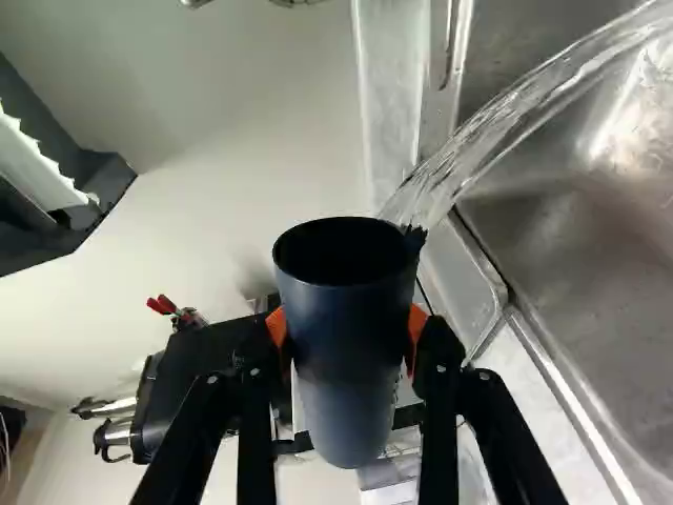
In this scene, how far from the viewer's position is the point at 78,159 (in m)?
0.39

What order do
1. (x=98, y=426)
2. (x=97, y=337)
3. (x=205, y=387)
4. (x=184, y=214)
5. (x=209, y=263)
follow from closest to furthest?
1. (x=205, y=387)
2. (x=184, y=214)
3. (x=209, y=263)
4. (x=97, y=337)
5. (x=98, y=426)

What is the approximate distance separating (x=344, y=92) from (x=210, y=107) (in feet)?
0.72

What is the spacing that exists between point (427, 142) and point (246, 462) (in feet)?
1.51

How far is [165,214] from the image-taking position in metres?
0.53

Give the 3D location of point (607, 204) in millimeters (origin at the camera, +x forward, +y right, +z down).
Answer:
(311, 332, -74)

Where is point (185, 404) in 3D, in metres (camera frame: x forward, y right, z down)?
(0.109, -0.070, 0.062)

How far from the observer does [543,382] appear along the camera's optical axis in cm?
27.0

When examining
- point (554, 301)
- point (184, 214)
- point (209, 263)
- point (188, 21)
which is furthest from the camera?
point (209, 263)

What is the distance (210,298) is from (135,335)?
1.123 feet

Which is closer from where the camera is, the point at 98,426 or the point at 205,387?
the point at 205,387

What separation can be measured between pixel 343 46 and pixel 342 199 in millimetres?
268

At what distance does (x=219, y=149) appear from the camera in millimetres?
454

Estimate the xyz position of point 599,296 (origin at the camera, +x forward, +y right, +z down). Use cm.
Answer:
(26.0, 26.8, 3.5)

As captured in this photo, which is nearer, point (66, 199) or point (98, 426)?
point (66, 199)

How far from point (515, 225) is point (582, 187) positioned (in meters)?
0.11

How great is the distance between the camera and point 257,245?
0.63 m

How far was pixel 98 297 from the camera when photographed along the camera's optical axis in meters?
0.69

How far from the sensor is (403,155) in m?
0.49

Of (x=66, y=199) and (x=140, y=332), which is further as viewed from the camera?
(x=140, y=332)

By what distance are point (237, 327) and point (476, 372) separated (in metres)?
0.56

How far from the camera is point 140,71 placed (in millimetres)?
355

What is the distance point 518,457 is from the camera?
0.09 m
